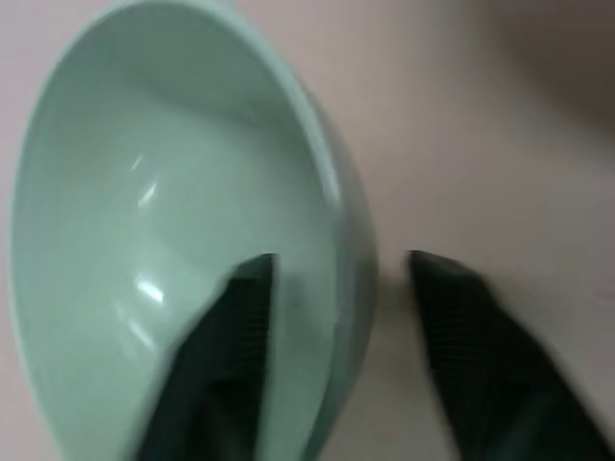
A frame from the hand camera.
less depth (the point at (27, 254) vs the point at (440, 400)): the point at (440, 400)
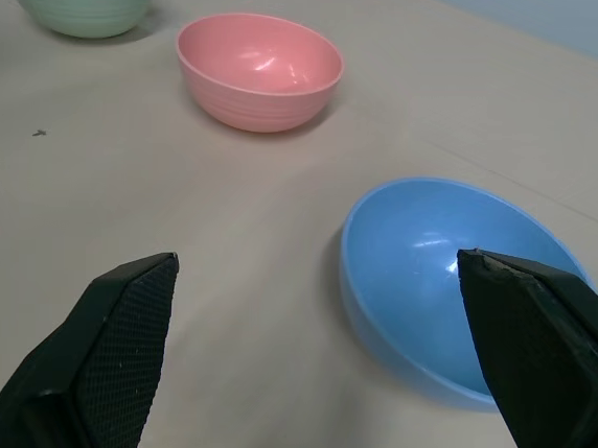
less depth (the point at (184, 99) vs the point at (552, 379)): the point at (552, 379)
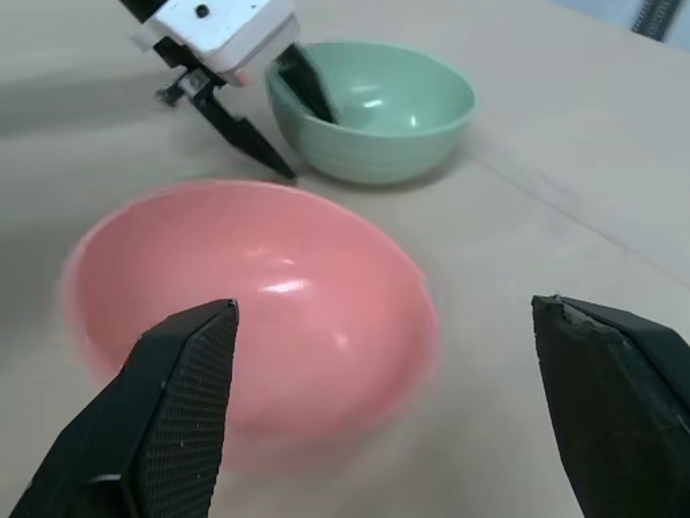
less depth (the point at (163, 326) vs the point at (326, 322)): the point at (163, 326)
